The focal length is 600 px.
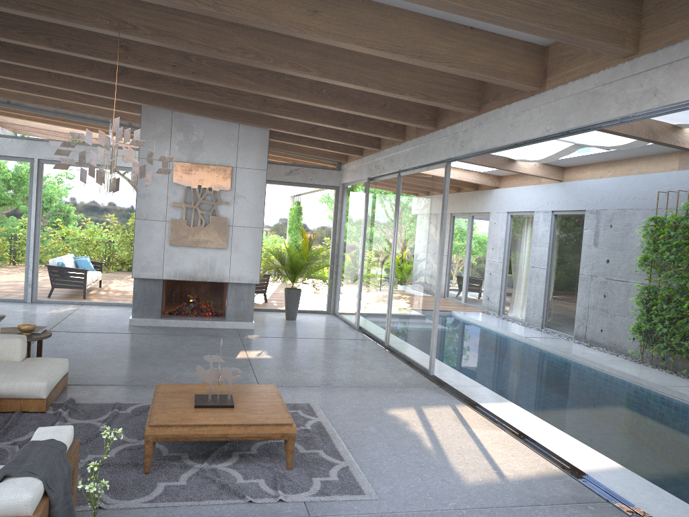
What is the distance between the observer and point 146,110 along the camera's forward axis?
31.0ft

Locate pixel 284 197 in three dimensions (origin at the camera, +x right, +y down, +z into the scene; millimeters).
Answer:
(-1234, -1248, 12227)

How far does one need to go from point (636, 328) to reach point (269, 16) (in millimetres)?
7803

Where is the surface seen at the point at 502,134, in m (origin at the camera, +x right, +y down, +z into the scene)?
(1.57, -1.22, 5.92)

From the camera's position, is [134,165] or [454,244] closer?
[134,165]

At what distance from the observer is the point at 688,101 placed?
147 inches

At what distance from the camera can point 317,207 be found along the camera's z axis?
12412 millimetres

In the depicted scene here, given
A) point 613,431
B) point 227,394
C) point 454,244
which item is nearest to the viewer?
point 227,394

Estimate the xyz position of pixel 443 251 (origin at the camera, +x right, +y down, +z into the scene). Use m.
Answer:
(1.25, -0.09, 7.57)

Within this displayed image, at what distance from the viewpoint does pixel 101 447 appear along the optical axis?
14.7 feet

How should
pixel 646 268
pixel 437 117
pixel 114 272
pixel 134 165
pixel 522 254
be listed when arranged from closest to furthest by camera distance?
pixel 134 165 → pixel 437 117 → pixel 646 268 → pixel 114 272 → pixel 522 254

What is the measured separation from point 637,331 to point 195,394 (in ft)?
24.6

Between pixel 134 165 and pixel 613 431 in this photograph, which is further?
pixel 613 431

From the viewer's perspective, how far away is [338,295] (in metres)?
12.3

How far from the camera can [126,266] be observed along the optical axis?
37.9 feet

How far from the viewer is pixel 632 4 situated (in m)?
4.07

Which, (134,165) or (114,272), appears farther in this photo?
(114,272)

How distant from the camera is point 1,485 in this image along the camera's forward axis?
2688 mm

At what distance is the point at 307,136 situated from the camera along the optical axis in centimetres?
955

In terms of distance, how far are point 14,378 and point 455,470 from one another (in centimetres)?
379

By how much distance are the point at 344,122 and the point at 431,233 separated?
6.68 feet

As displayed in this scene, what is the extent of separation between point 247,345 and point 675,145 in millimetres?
6456

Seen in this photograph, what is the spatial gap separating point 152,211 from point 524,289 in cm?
820
